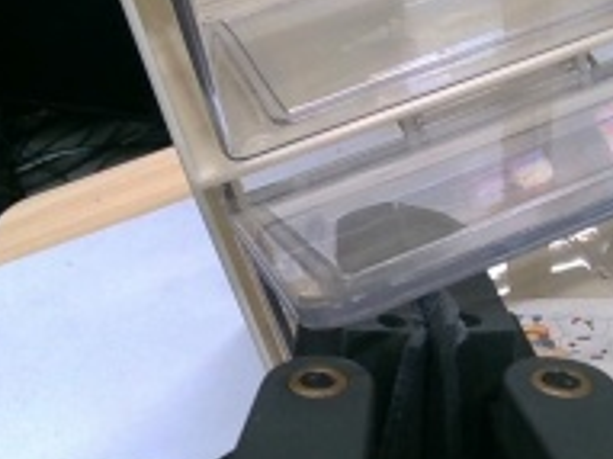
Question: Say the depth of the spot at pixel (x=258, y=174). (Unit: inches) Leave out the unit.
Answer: 5.3

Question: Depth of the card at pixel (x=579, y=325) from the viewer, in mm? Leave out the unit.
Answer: 243

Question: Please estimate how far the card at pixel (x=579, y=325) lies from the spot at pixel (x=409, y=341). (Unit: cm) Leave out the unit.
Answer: 17.9

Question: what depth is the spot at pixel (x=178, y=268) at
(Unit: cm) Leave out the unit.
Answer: 33.0

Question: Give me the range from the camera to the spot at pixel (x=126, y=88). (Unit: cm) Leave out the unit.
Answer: 161.2

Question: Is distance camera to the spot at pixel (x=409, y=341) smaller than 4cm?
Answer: Nope.

